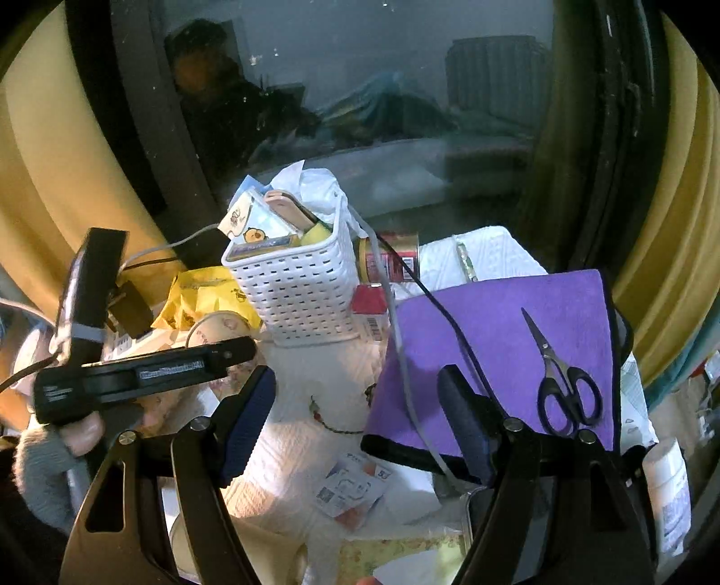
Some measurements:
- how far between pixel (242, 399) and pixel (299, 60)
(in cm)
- 42.0 centimeters.
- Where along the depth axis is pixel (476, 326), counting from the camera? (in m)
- 0.210 meters.
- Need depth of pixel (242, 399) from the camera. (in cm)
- 8.4 centimeters.
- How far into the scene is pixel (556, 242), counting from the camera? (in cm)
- 67.9 centimeters.
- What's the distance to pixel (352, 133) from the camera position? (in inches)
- 15.5 inches.
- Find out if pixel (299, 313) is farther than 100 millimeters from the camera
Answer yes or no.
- Yes.
